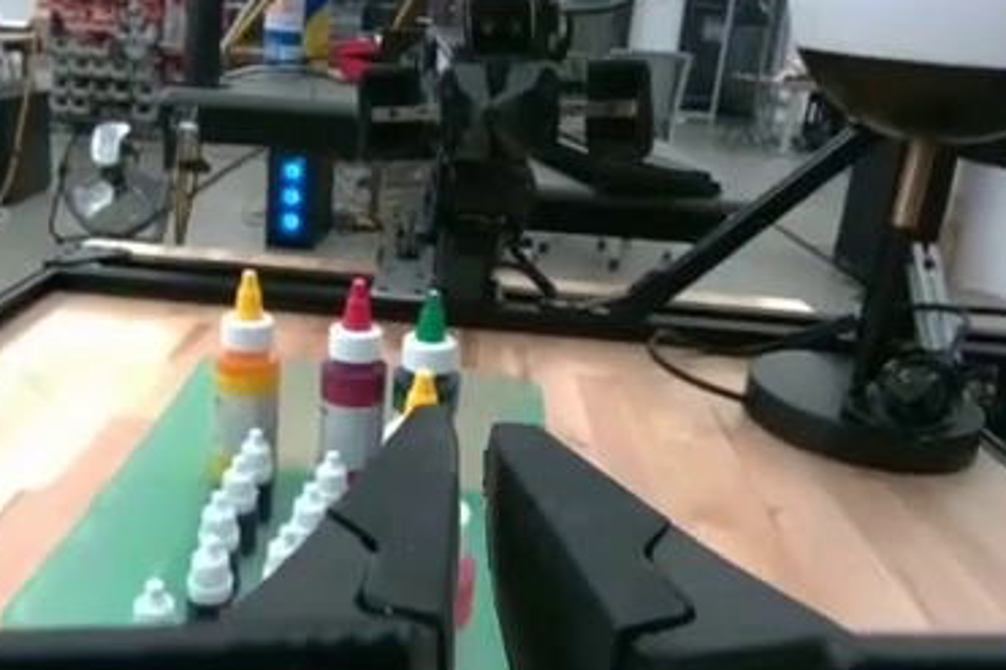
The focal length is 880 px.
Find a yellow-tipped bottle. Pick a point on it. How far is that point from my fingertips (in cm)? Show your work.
Where the fingertips would meet: pixel (482, 449), depth: about 11.0 cm
Yellow-tipped bottle: pixel (245, 367), depth: about 49.4 cm
Ahead = object depth - fingertip depth = 49.4 - 11.0 = 38.4 cm
Right of the fingertips: about -9.7 cm
Down from the fingertips: about 2.1 cm
Straight-line distance = sqrt(ahead^2 + right^2 + down^2) = sqrt(38.4^2 + (-9.7)^2 + 2.1^2) = 39.7 cm
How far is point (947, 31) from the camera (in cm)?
58.3
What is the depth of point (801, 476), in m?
0.617
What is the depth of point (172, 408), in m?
0.613
